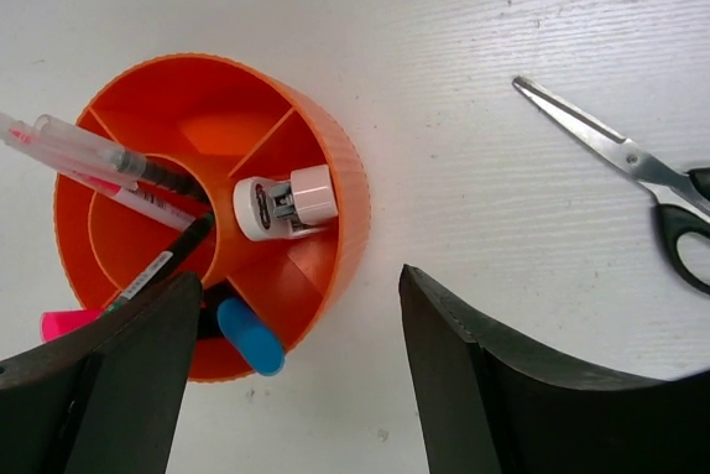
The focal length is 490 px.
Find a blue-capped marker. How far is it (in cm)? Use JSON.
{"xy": [249, 336], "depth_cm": 19.7}
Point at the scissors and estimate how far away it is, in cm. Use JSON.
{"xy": [680, 193], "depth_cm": 24.2}
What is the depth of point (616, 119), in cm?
25.0
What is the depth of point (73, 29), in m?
0.34
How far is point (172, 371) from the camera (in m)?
0.12
